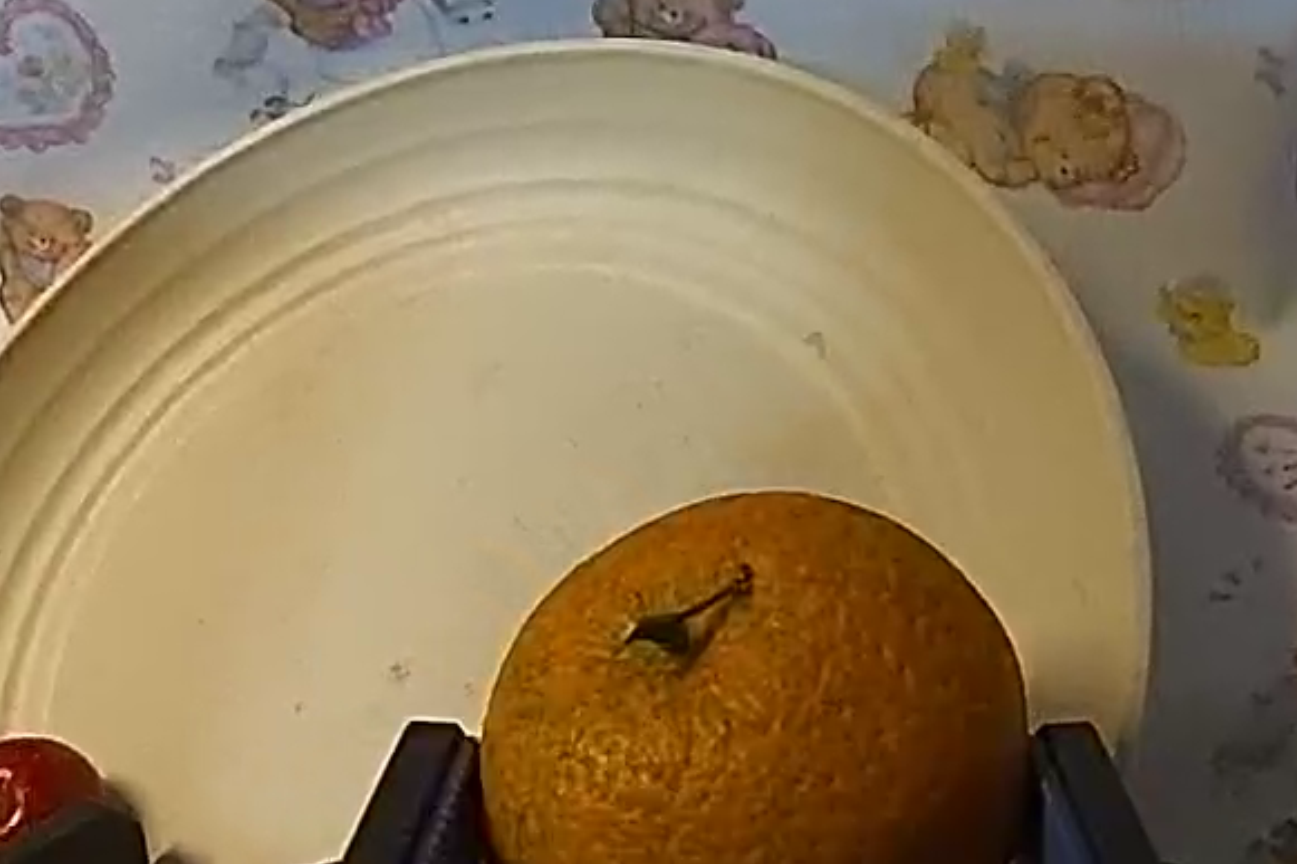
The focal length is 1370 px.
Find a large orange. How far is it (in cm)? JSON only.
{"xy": [753, 762], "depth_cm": 10.2}
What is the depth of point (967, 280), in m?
0.175
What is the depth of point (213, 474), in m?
0.212
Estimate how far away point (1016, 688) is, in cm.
11.4
